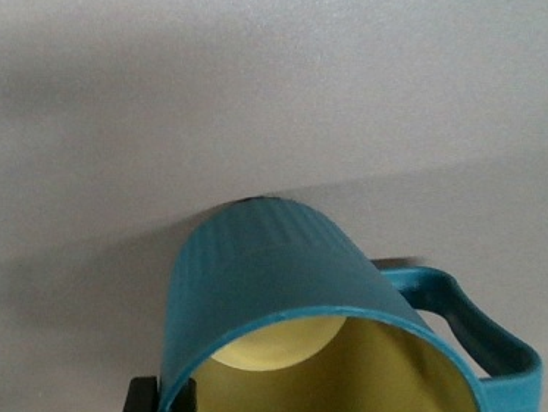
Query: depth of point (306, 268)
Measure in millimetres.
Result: 151 millimetres.
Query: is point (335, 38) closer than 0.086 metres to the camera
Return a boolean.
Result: False
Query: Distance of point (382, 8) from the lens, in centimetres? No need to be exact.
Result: 20 centimetres.
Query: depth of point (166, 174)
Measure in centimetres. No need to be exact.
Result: 21 centimetres.
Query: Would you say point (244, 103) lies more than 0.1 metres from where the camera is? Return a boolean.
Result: True
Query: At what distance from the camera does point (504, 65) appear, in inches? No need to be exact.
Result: 9 inches.
